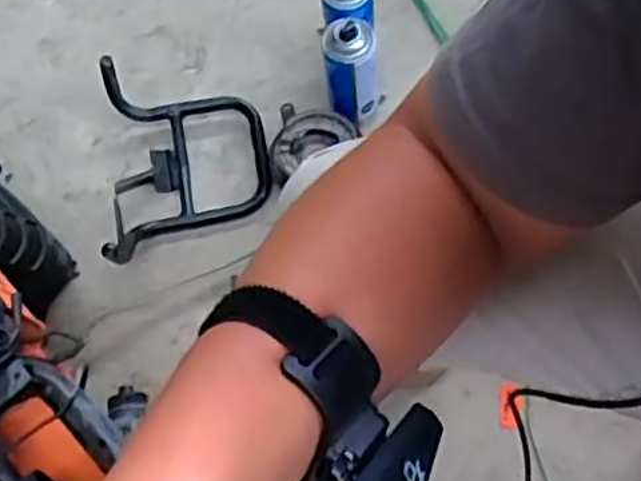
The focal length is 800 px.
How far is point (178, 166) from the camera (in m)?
0.902
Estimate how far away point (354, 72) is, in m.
0.927
